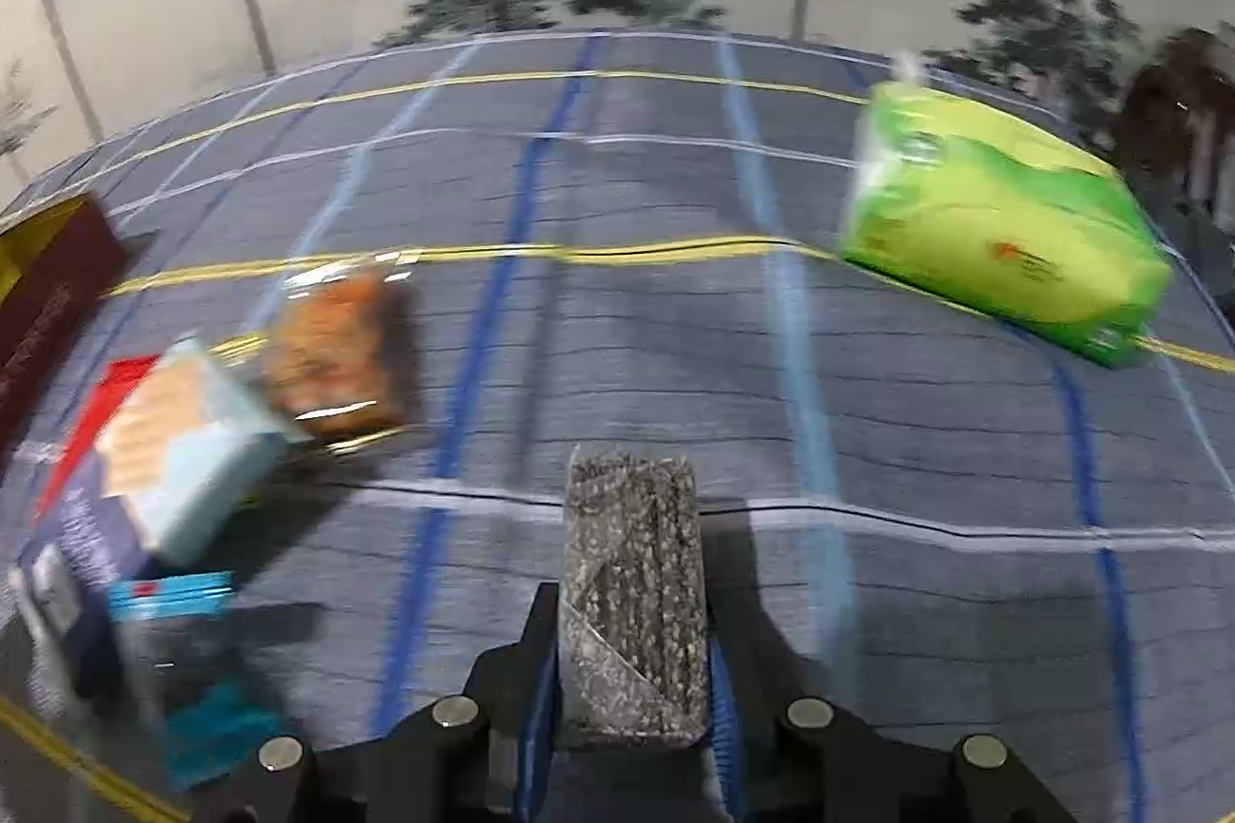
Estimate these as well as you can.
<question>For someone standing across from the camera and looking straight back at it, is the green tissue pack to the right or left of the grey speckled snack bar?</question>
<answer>left</answer>
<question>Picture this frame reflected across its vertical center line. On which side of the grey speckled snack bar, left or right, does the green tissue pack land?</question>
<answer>left</answer>
